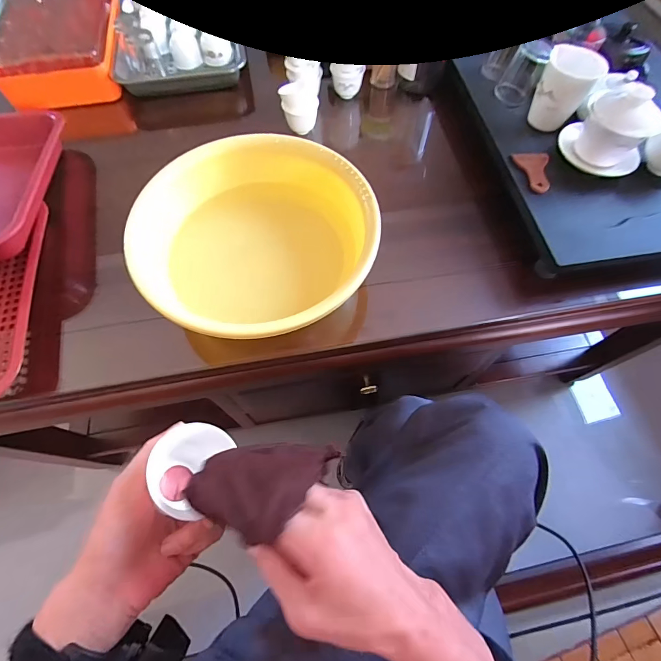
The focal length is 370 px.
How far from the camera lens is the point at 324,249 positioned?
1.692 feet

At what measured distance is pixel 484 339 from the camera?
568mm

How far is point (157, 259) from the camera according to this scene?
1.505ft

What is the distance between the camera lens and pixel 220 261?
51.4 centimetres

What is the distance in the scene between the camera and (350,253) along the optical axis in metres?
0.505

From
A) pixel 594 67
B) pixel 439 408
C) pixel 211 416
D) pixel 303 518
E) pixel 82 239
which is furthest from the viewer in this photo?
pixel 211 416

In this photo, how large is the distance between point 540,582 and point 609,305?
1.220 feet

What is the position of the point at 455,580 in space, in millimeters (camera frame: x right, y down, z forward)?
(108, 217, 318)

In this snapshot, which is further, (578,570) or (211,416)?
(211,416)

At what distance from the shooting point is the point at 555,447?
3.462 ft

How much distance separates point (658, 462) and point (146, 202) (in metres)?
1.186

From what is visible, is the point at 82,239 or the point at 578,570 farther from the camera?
the point at 82,239

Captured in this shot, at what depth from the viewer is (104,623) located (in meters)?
0.257

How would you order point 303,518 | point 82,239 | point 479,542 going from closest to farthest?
point 303,518
point 479,542
point 82,239

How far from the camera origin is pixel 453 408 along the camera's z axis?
1.315 ft

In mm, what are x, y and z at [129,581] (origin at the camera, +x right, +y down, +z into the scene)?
(-145, 181, 265)

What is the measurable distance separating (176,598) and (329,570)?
0.873m

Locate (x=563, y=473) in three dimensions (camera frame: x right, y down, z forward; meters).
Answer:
(0.668, 0.409, 1.050)

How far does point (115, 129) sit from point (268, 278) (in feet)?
1.526

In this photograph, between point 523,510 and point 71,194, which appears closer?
point 523,510

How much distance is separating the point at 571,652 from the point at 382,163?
85.2 centimetres

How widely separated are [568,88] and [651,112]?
0.337ft

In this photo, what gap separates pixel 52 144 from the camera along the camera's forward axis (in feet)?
1.786
